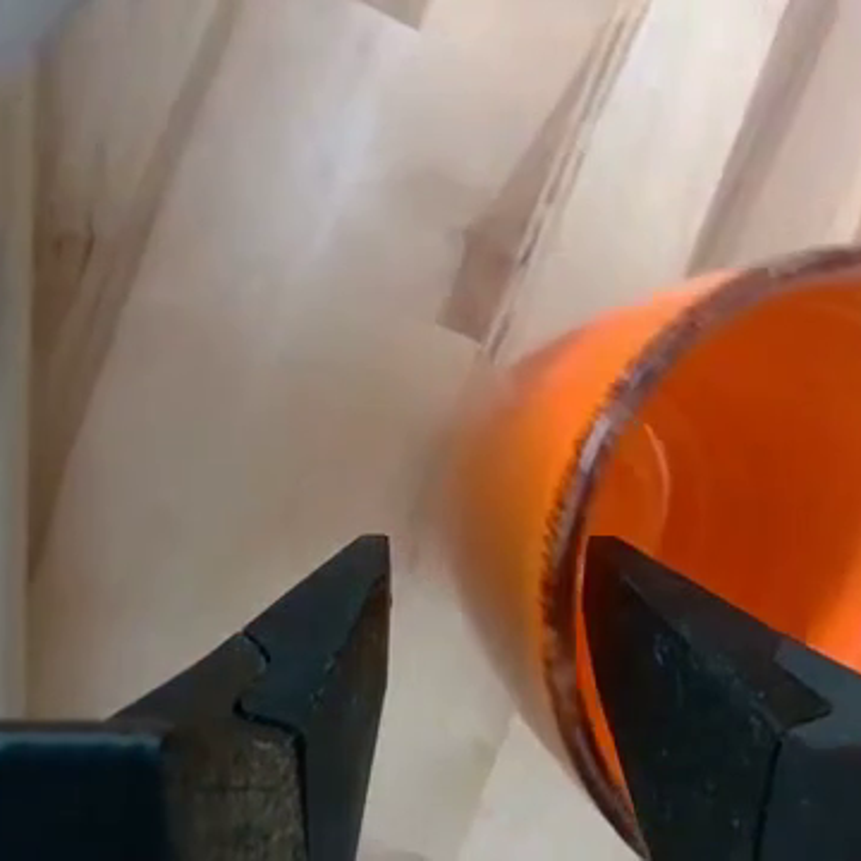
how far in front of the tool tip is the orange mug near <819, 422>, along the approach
The forward distance from the fingertips along the tool axis to the orange mug near <819, 422> is 4.0 centimetres.
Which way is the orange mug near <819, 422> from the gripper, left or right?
With respect to the fingers, the orange mug near <819, 422> is located on the right.
